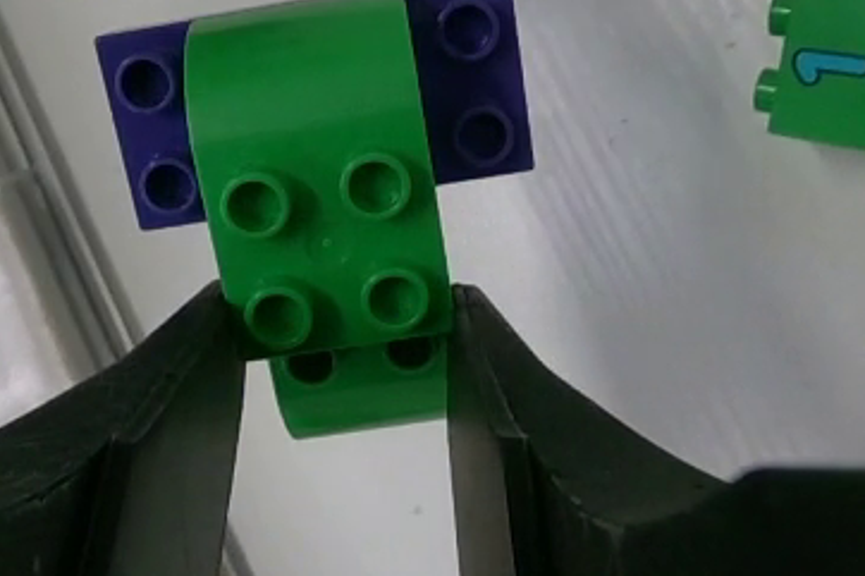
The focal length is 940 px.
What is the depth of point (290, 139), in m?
0.124
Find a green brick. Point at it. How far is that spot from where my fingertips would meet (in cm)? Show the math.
Where the fingertips would meet: pixel (344, 302), depth ≈ 14.9 cm
Green brick: pixel (309, 146), depth ≈ 12.4 cm
Ahead = object depth − fingertip depth = 12.4 − 14.9 = -2.5 cm
Right of the fingertips ≈ -0.4 cm
Down from the fingertips ≈ -2.4 cm
Straight-line distance = √(ahead² + right² + down²) = √((-2.5)² + (-0.4)² + (-2.4)²) = 3.5 cm
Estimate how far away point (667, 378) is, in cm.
23.9
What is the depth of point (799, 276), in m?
0.217
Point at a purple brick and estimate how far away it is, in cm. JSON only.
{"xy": [464, 10], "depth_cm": 13.7}
